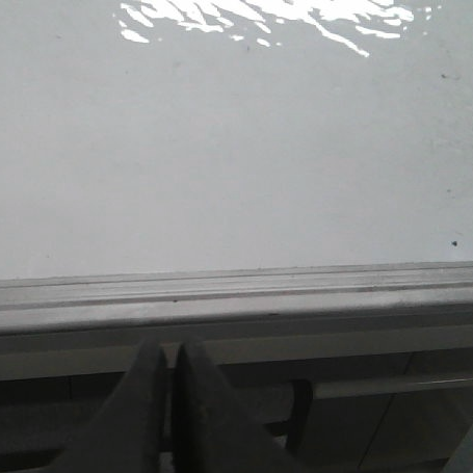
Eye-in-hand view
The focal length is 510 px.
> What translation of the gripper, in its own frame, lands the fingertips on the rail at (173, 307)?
right by 0.001 m, then down by 0.027 m, then forward by 0.079 m
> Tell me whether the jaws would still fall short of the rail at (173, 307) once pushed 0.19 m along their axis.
no
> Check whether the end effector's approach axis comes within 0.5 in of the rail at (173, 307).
no
